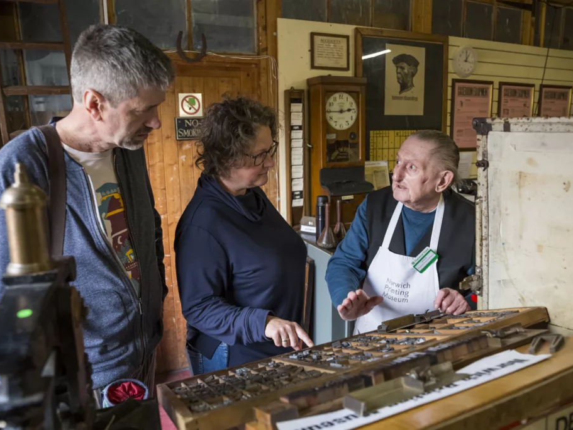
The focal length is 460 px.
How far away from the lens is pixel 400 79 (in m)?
4.03

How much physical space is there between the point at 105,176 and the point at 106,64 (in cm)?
34

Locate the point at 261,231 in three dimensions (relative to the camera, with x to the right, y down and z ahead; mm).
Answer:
(-82, 55, 1548)

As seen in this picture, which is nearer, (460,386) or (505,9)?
(460,386)

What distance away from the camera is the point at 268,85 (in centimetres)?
355

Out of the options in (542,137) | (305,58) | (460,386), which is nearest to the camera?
(460,386)

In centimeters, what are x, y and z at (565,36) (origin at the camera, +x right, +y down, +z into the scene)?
(302, -193, 496)

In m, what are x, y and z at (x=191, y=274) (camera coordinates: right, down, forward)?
(-0.29, 0.18, 1.41)

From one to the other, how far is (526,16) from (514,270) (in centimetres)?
451

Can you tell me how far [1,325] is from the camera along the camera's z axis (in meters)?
0.50

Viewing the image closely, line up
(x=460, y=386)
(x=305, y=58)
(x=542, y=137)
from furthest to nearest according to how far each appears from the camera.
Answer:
(x=305, y=58) → (x=542, y=137) → (x=460, y=386)

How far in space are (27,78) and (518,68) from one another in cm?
440

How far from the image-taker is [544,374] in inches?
28.7

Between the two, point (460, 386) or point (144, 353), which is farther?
point (144, 353)

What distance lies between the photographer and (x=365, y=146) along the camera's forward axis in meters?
3.97

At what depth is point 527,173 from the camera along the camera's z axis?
111cm

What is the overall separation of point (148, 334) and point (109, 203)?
1.39 ft

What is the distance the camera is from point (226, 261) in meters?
1.44

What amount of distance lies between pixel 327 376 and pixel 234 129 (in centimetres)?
96

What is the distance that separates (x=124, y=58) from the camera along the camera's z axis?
1110 mm

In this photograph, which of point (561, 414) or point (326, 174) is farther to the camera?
point (326, 174)

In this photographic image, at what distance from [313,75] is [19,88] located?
2.04 meters

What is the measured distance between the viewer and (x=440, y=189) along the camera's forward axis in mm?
1741
